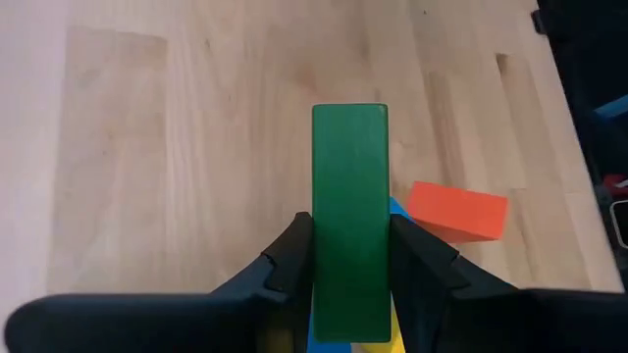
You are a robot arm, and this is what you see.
Tell me how far into the scene the green bar sits, measured from the camera. In cm, please. A rough figure will do.

10

How far is it from point (376,327) over to point (113,207)? In cm, please. A rough figure will do.

13

